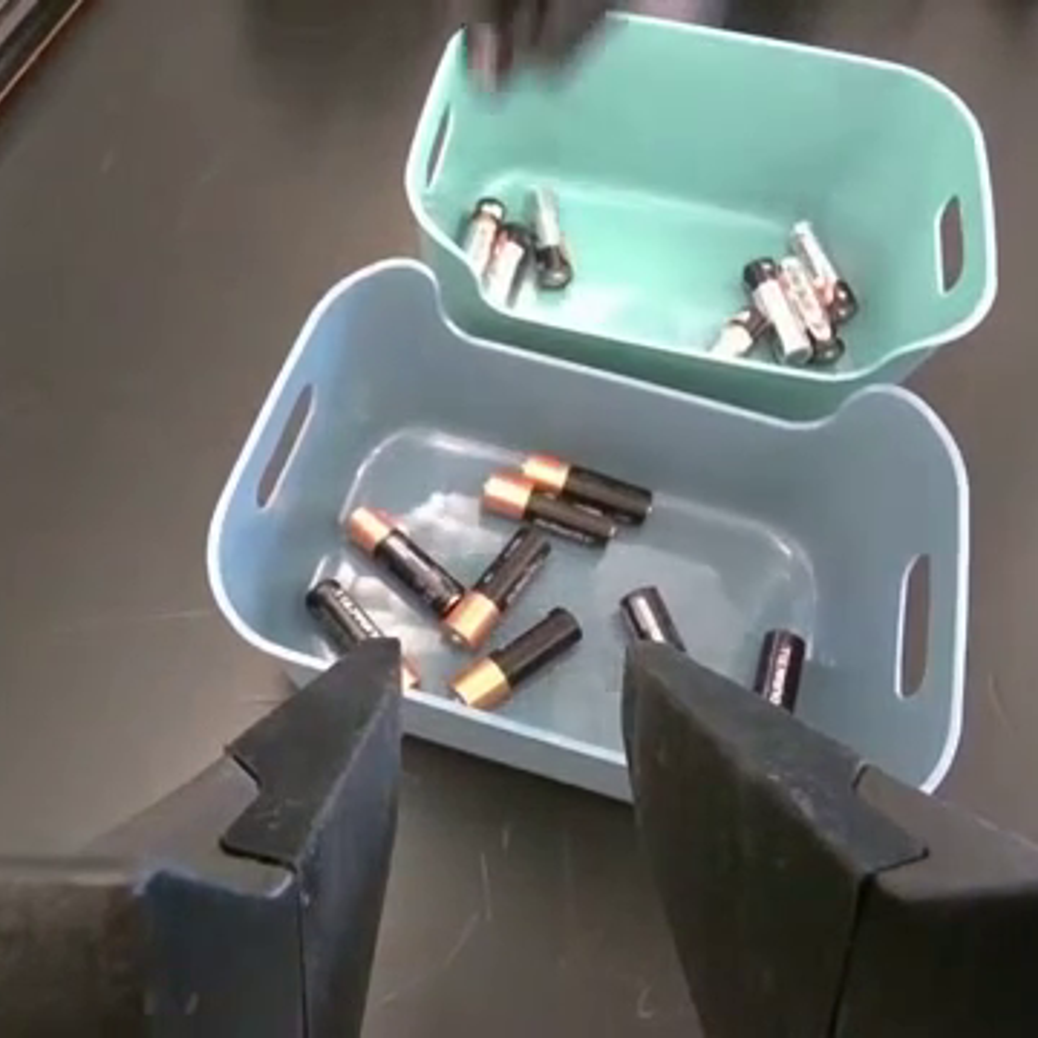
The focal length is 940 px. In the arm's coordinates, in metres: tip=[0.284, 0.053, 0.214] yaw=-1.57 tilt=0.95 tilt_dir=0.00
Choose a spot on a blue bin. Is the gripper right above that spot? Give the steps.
Blue bin: at (803, 514)
Where the gripper would land: (460, 974)
Offset right in the picture ≈ 0.122 m
Offset up in the picture ≈ 0.144 m
Picture right, in the arm's axes = (cos(yaw), sin(yaw)) = (cos(-1.57), sin(-1.57)) = (0.001, -1.000)
Picture up, in the arm's axes = (-sin(yaw), cos(yaw)) = (1.000, 0.001)
Move = offset right · picture right + offset up · picture up = 0.122 · (0.001, -1.000) + 0.144 · (1.000, 0.001) = (0.144, -0.122) m
New position = tip + move = (0.284, 0.053) + (0.144, -0.122) = (0.428, -0.069) m
Length of the move = √(0.144² + (-0.122)²) = 0.189 m
Lined up (within 0.02 m)? 0.189 ≥ 0.02, so no
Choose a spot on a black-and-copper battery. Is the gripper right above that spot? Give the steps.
Black-and-copper battery: at (425, 578)
Where the gripper would land: (460, 974)
Offset right in the picture ≈ -0.011 m
Offset up in the picture ≈ 0.118 m
Picture right, in the arm's axes = (cos(yaw), sin(yaw)) = (cos(-1.57), sin(-1.57)) = (0.001, -1.000)
Picture up, in the arm's axes = (-sin(yaw), cos(yaw)) = (1.000, 0.001)
Move = offset right · picture right + offset up · picture up = -0.011 · (0.001, -1.000) + 0.118 · (1.000, 0.001) = (0.118, 0.011) m
New position = tip + move = (0.284, 0.053) + (0.118, 0.011) = (0.402, 0.064) m
Length of the move = √(0.118² + 0.011²) = 0.119 m
Lined up (within 0.02 m)? 0.119 ≥ 0.02, so no
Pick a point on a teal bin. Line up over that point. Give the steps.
Teal bin: at (713, 134)
Where the gripper would land: (460, 974)
Offset right in the picture ≈ 0.113 m
Offset up in the picture ≈ 0.327 m
Picture right, in the arm's axes = (cos(yaw), sin(yaw)) = (cos(-1.57), sin(-1.57)) = (0.001, -1.000)
Picture up, in the arm's axes = (-sin(yaw), cos(yaw)) = (1.000, 0.001)
Move = offset right · picture right + offset up · picture up = 0.113 · (0.001, -1.000) + 0.327 · (1.000, 0.001) = (0.327, -0.113) m
New position = tip + move = (0.284, 0.053) + (0.327, -0.113) = (0.611, -0.060) m
Length of the move = √(0.327² + (-0.113)²) = 0.346 m
Lined up before the move (within 0.02 m)? 0.346 ≥ 0.02, so no
